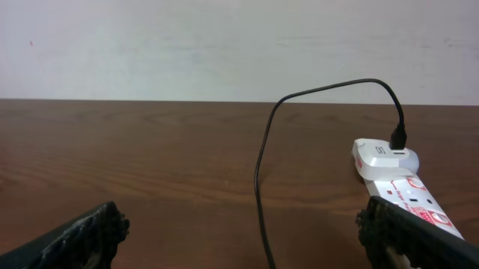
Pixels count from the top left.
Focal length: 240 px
How should I move, left or right, to get my gripper in line with the charger at (256, 187)?

Right

Advance the TCP 6.4 inches along its approach direction: would it remain short of the charger at (256, 187)? True or false?

True

